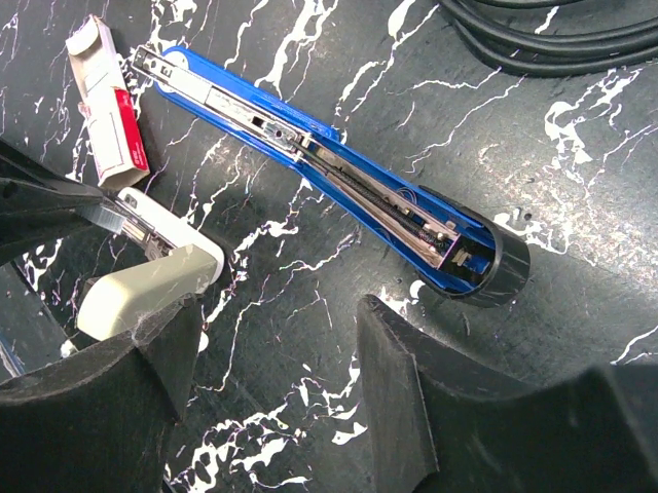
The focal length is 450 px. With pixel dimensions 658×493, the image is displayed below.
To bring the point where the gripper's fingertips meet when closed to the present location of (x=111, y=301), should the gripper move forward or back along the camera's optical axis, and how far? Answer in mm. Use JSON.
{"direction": "forward", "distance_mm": 35}

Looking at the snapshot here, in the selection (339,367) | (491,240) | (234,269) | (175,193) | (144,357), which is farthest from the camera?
(175,193)

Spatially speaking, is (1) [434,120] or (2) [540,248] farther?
(1) [434,120]

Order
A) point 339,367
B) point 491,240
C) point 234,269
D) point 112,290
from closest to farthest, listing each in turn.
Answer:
point 491,240 < point 112,290 < point 339,367 < point 234,269

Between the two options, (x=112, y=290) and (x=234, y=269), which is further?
(x=234, y=269)

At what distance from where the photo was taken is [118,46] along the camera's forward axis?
335 millimetres

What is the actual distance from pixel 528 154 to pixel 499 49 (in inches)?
2.11

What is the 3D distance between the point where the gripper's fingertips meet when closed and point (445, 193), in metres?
0.127

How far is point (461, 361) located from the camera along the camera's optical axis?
0.089 m

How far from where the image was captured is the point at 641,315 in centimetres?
20.3

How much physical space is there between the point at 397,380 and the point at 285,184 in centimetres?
20.1

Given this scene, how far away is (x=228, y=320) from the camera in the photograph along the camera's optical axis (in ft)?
0.960

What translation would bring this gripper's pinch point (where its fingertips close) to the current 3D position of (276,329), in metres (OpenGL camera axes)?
(-0.016, -0.033, -0.130)

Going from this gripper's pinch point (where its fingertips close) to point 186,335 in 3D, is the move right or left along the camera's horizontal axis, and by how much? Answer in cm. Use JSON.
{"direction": "left", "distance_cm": 2.4}

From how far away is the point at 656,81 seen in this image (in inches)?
7.91

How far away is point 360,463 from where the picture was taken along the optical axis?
0.837ft

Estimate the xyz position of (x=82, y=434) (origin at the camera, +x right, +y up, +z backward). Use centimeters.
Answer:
(-3.7, -2.9, -6.4)

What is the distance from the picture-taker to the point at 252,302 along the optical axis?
0.285m

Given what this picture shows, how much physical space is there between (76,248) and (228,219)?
0.157m

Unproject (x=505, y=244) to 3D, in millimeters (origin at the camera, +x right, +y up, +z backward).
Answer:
(50, 0, -132)

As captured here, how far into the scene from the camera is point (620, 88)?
0.676ft

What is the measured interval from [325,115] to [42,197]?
16.1 cm

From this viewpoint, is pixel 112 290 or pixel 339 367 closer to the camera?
pixel 112 290

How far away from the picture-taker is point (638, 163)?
20.3 cm

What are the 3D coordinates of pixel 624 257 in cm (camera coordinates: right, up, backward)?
(13.1, -0.5, -20.5)

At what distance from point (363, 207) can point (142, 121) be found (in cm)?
22.2

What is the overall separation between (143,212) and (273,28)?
149 millimetres
